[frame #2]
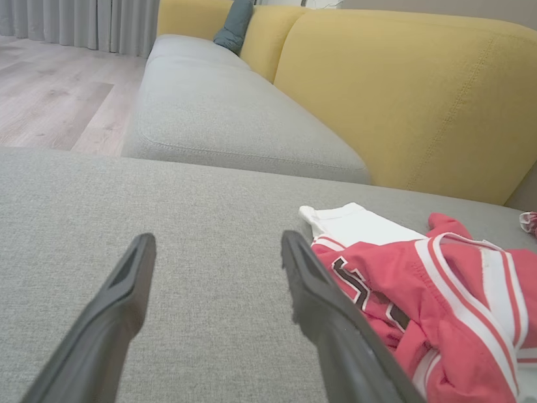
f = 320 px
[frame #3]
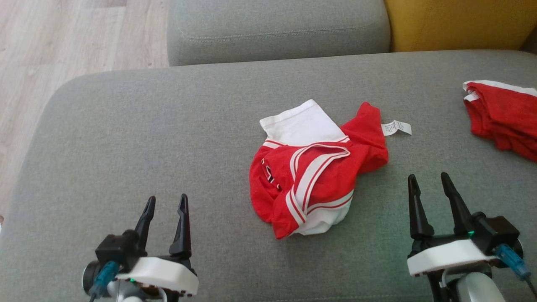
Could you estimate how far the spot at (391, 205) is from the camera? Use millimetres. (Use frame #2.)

Roughly 492 millimeters.

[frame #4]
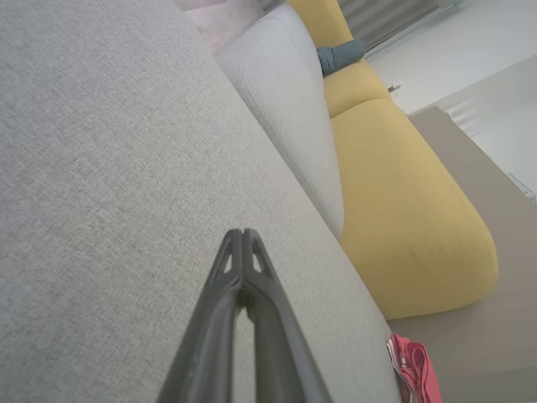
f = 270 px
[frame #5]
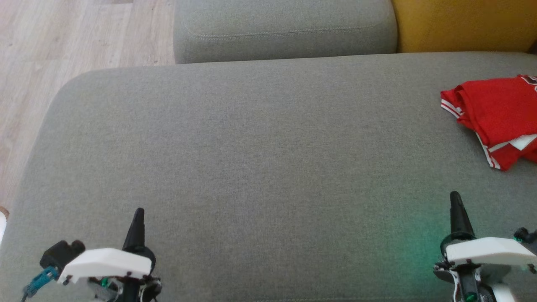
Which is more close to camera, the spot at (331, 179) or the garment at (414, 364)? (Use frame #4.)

The garment at (414, 364).

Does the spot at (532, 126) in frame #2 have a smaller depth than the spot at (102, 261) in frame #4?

No.

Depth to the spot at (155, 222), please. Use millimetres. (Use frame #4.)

Roughly 170 millimeters.

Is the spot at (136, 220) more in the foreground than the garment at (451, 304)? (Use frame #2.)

No.

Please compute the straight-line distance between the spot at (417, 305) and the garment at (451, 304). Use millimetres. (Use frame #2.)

Roughly 23 millimeters.

